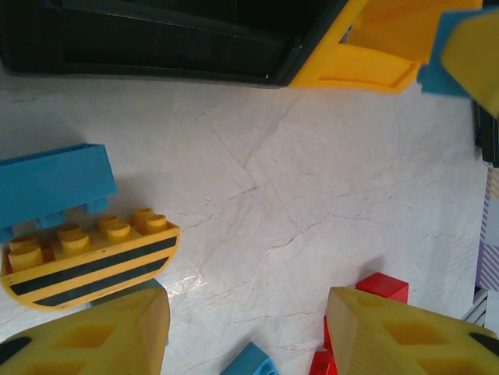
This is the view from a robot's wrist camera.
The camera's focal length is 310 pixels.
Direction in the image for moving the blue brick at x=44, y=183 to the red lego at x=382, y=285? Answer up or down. down
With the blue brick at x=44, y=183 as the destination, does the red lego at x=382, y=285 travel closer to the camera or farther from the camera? closer
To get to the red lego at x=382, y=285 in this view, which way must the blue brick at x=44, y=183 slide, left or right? right
